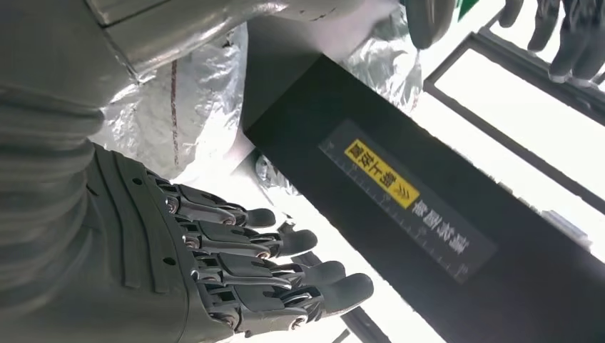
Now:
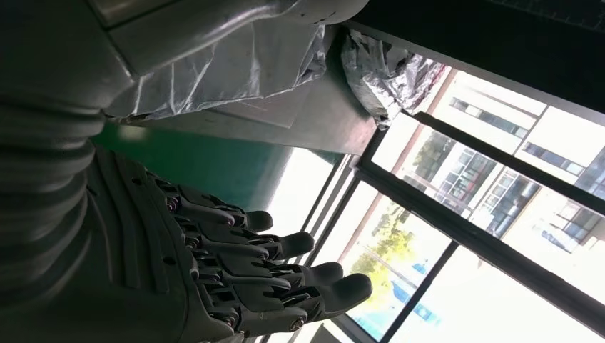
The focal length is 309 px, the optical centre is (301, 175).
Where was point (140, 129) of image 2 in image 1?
hidden
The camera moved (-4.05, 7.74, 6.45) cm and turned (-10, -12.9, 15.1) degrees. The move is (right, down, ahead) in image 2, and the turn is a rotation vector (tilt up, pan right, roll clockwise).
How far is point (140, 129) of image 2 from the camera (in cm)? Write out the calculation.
Match in image 1: hidden, so can't triangulate
Depth by eye ~ 33.0 cm
